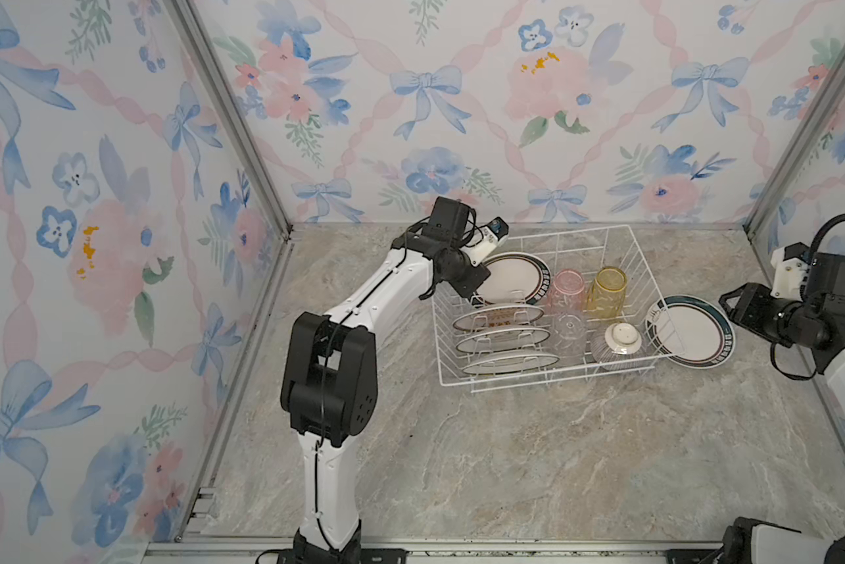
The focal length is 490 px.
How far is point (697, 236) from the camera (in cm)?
121.4
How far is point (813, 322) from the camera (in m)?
0.574
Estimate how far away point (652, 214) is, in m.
1.250
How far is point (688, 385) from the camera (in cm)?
96.3
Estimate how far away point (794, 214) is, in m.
1.118
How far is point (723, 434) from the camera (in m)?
0.900
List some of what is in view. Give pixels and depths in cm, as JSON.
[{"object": "clear glass cup", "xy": [461, 416], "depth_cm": 92.1}]
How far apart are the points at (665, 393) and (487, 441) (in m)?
0.358
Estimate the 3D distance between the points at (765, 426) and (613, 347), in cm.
30.8
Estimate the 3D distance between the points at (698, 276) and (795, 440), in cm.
39.3
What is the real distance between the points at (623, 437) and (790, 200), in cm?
68.9
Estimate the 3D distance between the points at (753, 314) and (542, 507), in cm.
45.9
